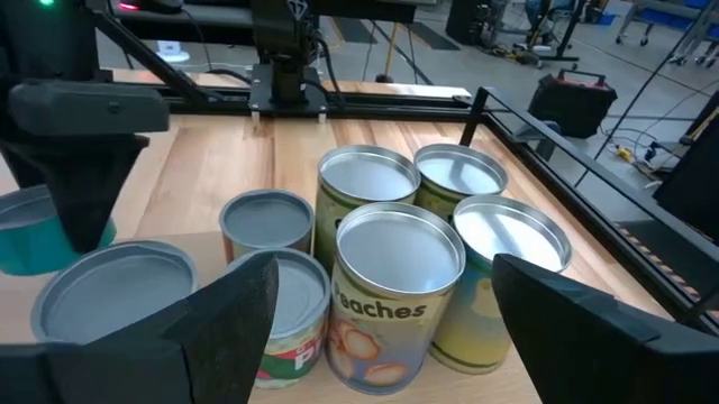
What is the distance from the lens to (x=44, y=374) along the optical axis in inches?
1.41

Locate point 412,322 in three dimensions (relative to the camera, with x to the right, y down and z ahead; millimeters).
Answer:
(28, 58, 179)

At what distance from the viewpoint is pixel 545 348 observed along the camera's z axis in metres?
0.082

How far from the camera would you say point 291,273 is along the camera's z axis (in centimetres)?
22.1

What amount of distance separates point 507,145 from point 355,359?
52.0 centimetres

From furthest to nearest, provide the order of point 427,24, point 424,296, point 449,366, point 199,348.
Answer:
point 427,24 > point 449,366 > point 424,296 > point 199,348

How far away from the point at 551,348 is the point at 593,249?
1.402ft

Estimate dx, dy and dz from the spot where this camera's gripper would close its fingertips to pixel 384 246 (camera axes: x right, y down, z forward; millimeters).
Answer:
(4, 4, 81)

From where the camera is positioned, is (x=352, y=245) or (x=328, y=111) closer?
(x=352, y=245)

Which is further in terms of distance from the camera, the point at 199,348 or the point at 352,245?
the point at 352,245

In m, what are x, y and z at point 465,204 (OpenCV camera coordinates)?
(0.067, 0.000, 0.223)

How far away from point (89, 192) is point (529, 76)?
4136 mm

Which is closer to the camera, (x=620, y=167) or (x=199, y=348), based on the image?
(x=199, y=348)

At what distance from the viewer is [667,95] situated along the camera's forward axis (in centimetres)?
359.0

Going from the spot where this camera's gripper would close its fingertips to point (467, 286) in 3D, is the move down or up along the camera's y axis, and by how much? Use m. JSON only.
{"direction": "down", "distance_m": 0.027}

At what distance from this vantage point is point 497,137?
2.117 feet

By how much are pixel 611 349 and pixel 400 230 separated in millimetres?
140

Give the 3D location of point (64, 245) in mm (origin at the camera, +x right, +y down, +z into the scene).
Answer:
(-180, 25, 223)

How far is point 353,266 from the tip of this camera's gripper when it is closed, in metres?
0.067

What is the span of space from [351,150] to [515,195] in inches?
13.24

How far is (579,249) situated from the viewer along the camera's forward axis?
42.9cm

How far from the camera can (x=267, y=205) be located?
271 mm

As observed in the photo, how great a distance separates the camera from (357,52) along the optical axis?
3.447 metres

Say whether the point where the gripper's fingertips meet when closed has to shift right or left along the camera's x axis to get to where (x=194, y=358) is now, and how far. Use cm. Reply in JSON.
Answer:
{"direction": "left", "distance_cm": 3.8}

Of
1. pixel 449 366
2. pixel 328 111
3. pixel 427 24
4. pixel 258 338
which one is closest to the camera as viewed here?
pixel 258 338

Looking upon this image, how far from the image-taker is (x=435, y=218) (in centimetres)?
20.7

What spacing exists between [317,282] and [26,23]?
20.3cm
